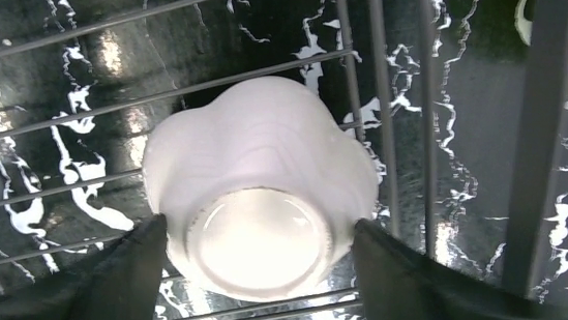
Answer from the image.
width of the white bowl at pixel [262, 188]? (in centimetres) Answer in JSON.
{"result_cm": 7.7}
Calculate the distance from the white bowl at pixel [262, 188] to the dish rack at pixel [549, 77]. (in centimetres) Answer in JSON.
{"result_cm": 14.5}
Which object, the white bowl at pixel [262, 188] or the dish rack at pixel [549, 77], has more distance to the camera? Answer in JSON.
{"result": "dish rack"}
